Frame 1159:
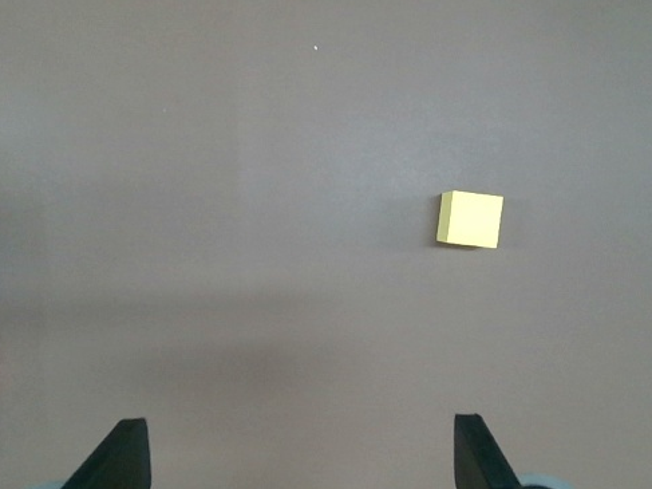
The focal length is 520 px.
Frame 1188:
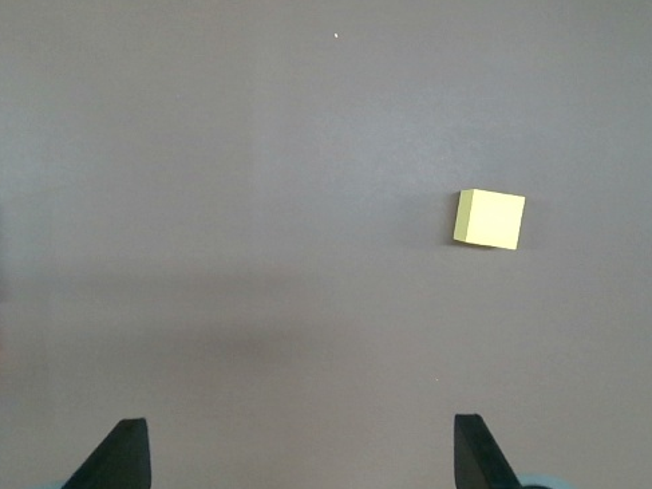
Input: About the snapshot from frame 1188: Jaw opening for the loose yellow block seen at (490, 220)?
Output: 3.1 in
